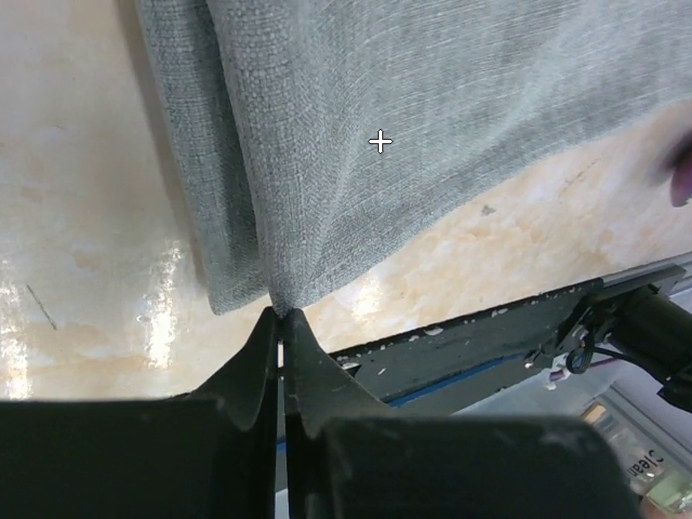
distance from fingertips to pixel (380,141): 2.6 in
